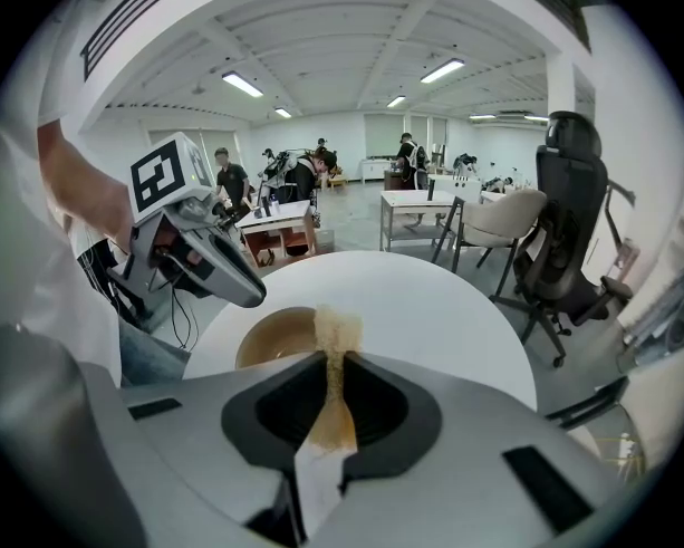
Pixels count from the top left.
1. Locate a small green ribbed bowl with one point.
small green ribbed bowl not visible
2. Depth comparison between pixel (398, 290) and the bowl: which is farther?
pixel (398, 290)
3. Give me the direct distance from pixel (449, 347) to pixel (388, 351). In cm, please. A rough figure will do. Say it as you would aloud.
eight centimetres
